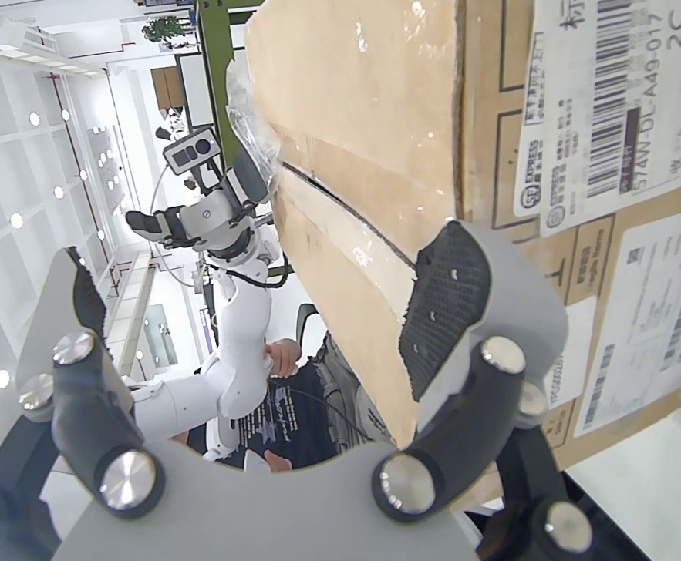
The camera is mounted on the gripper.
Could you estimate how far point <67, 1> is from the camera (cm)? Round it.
395 centimeters or so.
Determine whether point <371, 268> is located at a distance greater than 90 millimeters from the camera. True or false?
true
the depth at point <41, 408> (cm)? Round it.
It's about 7 centimeters away.
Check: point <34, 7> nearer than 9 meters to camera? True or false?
true
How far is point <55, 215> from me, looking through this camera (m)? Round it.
Around 5.57 meters.
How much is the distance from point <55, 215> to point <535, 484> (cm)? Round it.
I get 753 centimeters.
